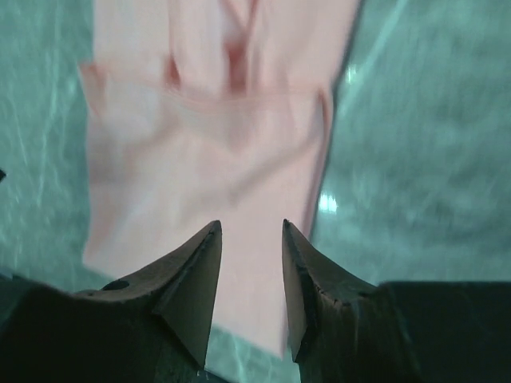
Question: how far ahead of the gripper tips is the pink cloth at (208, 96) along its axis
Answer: 129 millimetres

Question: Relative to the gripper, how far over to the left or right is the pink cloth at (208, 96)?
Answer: Left by 37 millimetres

